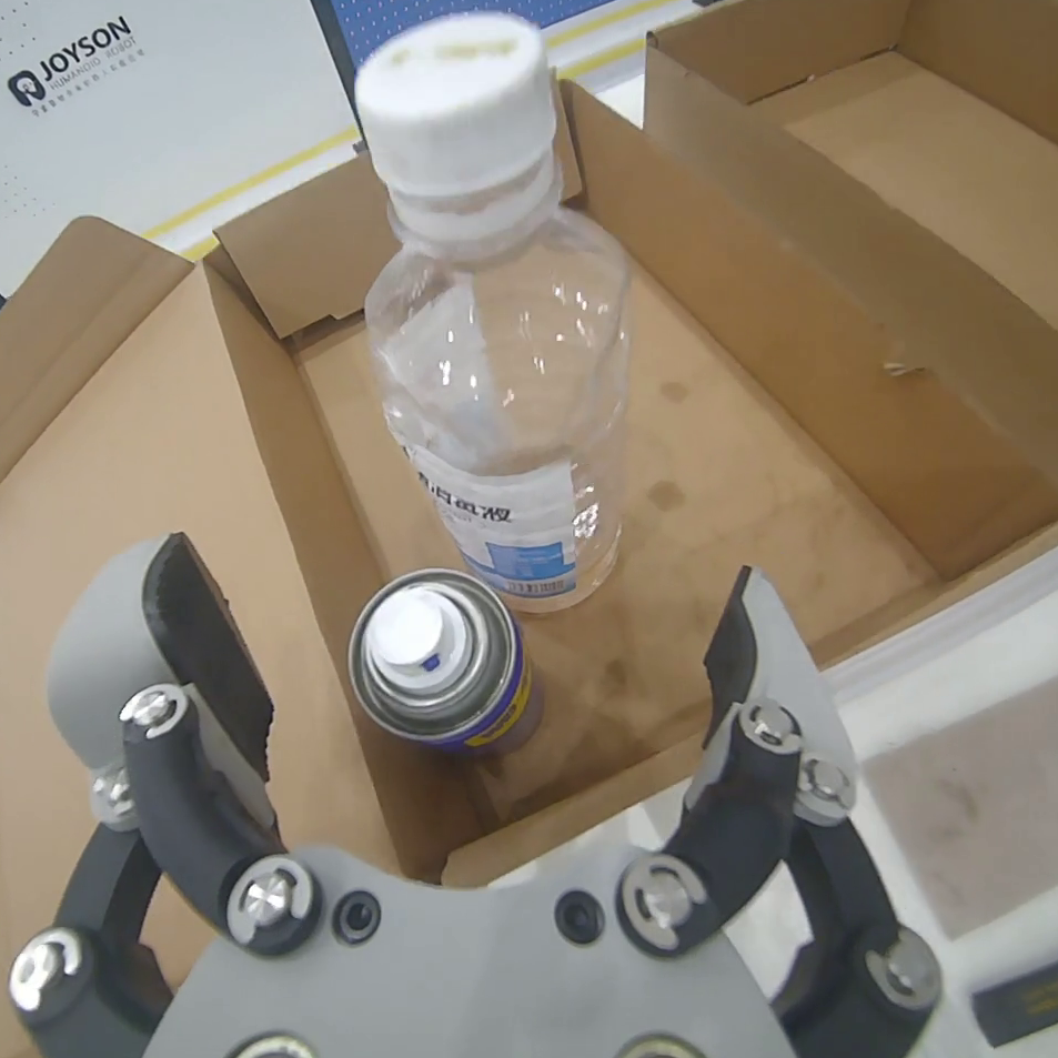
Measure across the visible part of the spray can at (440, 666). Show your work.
Real size ≈ 4.3 cm
Opposite edges: (352, 683), (524, 650)
Apparent size = sqrt((524 - 352)^2 + (683 - 650)^2) = 175 px
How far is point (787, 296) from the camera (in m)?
0.208
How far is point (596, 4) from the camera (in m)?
1.822
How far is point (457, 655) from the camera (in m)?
0.118
